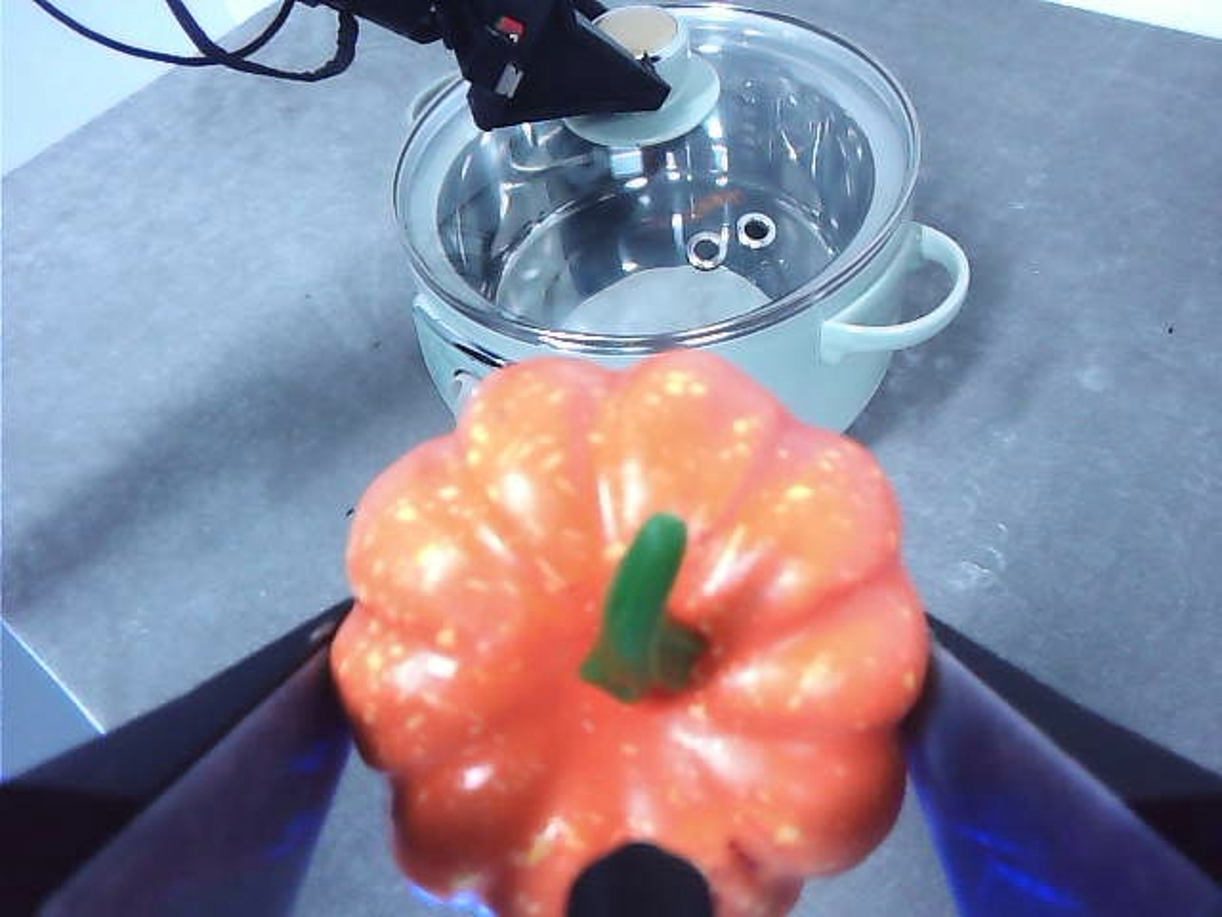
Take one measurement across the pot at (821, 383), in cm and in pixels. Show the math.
Physical size ≈ 25.0 cm
Edges: (391, 201), (920, 221)
Apparent size = sqrt((920 - 391)^2 + (221 - 201)^2) = 529 px
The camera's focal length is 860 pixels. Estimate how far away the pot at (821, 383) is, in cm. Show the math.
Distance from the camera = focal length * physical size / apparent size = 860 * 25.0 / 529 = 40.6 cm
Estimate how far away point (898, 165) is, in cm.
38.3
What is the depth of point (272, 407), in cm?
51.8
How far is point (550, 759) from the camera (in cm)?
8.4
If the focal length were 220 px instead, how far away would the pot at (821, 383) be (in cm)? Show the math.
Distance from the camera = focal length * physical size / apparent size = 220 * 25.0 / 529 = 10.4 cm
